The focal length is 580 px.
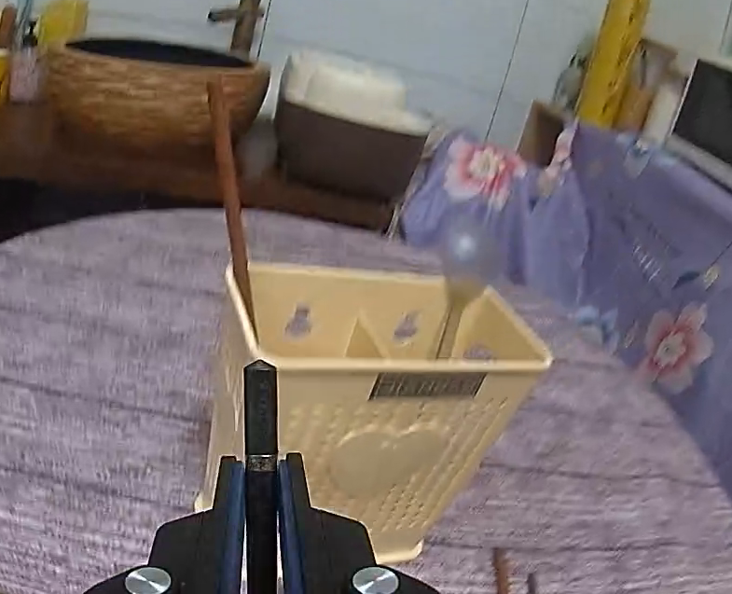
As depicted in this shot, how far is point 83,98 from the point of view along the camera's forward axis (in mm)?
741

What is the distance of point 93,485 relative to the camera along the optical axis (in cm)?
29.4

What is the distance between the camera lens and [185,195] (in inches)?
31.02

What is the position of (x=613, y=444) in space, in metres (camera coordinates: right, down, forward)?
(0.236, 0.132, 0.490)

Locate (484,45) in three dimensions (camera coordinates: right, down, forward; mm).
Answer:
(304, -602, 1272)

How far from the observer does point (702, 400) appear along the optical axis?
77.2cm

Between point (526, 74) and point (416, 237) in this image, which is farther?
point (526, 74)

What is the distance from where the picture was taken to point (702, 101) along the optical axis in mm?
982

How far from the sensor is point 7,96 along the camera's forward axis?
2.958 feet

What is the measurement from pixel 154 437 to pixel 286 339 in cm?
13.7

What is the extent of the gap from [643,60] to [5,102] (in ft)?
4.51

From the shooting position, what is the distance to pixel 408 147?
845mm

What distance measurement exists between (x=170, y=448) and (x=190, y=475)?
2.4 centimetres

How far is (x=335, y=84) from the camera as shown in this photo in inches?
30.19

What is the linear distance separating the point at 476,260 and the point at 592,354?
398 mm

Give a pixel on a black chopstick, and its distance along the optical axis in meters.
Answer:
[261, 420], 0.115 meters

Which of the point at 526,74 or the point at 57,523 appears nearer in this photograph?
the point at 57,523

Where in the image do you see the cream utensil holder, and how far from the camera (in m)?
[382, 409], 0.230 m

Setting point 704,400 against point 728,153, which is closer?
point 704,400
